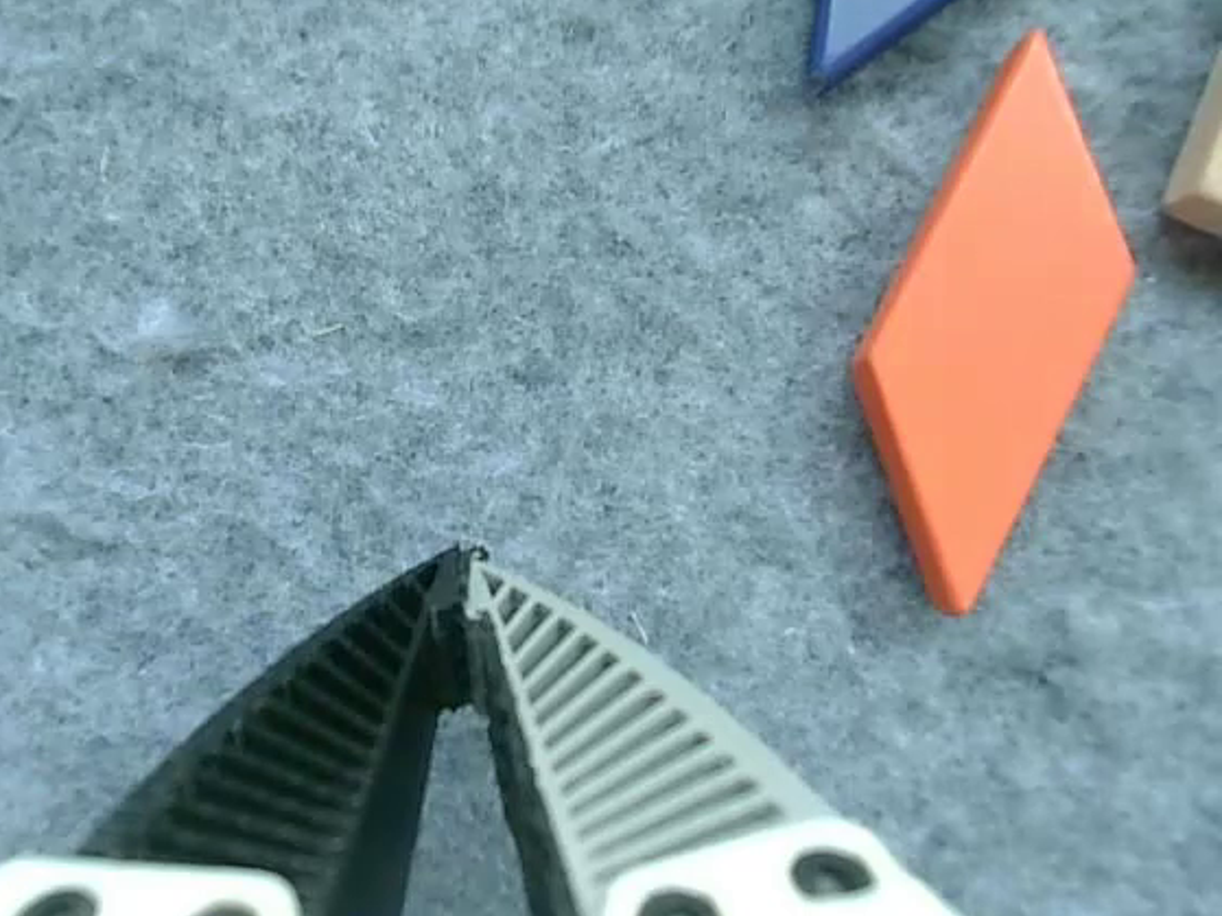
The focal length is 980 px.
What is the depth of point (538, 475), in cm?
13.3
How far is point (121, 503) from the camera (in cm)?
13.7
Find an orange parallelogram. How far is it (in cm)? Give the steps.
Pixel: (987, 335)
Edge pixels: (896, 273), (1088, 369)
Span in the image = sqrt((1088 - 896)^2 + (369 - 273)^2) = 215 px
True span ≈ 2.6 cm
Depth = focal length * true span / span in the image = 980 * 2.6 / 215 = 11.9 cm
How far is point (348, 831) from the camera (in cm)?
8.3
